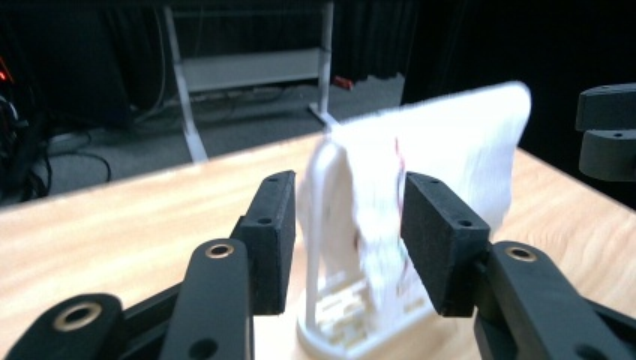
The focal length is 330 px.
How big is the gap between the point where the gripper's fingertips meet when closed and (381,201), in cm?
5.1

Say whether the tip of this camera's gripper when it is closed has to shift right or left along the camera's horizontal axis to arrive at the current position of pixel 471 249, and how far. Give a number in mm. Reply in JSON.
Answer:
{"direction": "right", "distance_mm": 25}

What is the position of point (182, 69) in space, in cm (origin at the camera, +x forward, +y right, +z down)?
(145.8, -61.3, -49.9)

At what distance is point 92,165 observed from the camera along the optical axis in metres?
1.443

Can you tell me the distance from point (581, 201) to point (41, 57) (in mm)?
1926

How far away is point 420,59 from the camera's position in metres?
1.406

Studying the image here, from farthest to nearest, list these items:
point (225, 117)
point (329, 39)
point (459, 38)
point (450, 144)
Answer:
point (225, 117) → point (329, 39) → point (459, 38) → point (450, 144)

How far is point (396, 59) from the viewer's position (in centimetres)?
248.3

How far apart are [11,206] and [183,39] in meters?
1.027

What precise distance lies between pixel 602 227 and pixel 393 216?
1.298 feet

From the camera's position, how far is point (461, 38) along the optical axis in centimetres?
131.9

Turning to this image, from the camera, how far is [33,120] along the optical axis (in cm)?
148.8

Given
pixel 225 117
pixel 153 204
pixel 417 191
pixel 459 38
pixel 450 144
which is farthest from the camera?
pixel 225 117

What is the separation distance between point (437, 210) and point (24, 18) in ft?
6.099

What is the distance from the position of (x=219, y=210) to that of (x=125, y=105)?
1236mm

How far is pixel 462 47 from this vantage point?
1352 mm

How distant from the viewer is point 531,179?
474mm

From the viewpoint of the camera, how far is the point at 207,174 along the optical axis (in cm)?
43.8

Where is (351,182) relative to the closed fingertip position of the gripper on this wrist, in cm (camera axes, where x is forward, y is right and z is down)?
(4.2, 0.6, -0.7)

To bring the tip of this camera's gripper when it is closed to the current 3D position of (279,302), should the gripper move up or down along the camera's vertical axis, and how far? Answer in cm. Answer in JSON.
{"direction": "down", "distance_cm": 2.3}

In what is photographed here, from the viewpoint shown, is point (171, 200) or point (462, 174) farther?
point (171, 200)

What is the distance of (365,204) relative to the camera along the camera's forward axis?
0.157 meters

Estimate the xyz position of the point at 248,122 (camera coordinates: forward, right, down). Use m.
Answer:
(1.835, -0.396, -0.329)

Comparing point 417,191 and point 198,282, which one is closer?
point 198,282

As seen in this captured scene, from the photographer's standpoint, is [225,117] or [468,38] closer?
[468,38]

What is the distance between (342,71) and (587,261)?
215.3cm

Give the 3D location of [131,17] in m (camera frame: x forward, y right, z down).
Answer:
(1.576, -0.914, -0.797)
